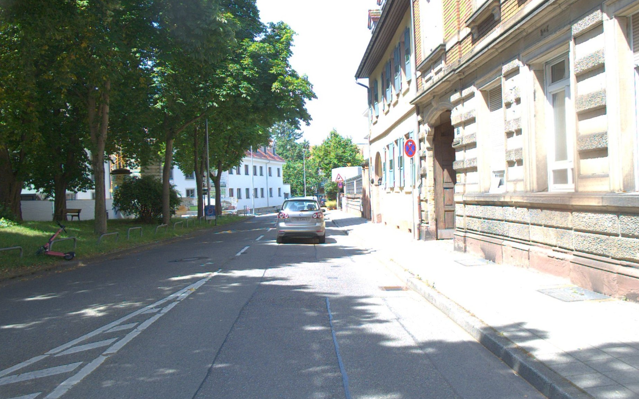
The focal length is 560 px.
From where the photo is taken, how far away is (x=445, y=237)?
1746 centimetres

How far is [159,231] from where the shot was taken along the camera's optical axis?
91.7 ft

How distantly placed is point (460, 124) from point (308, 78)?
1873 centimetres

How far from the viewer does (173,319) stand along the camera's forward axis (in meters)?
7.23

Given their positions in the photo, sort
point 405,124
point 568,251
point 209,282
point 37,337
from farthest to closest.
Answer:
point 405,124 > point 209,282 > point 568,251 > point 37,337

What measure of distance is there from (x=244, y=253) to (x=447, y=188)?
6.58m

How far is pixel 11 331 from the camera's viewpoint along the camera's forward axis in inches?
283

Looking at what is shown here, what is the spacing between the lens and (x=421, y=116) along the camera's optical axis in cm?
1741

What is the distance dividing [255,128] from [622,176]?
113 feet

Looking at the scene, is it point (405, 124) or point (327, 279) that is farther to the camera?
point (405, 124)

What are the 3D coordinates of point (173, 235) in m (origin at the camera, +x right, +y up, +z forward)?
(-6.87, -1.62, 26.31)

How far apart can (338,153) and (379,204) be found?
4137cm

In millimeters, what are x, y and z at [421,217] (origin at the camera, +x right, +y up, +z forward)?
(3289, -558, 17847)

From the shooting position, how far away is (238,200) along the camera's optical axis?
6794 cm

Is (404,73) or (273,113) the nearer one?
(404,73)

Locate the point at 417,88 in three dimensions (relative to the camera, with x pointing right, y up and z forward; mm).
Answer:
(3144, 3390, 17765)

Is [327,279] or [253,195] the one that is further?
[253,195]

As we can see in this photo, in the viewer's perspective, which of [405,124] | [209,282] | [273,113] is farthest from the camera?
[273,113]

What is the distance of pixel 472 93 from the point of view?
12705 millimetres

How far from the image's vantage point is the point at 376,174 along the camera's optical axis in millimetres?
30442

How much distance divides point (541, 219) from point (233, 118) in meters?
25.9

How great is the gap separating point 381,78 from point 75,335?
74.6 feet

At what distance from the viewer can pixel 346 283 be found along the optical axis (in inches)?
420
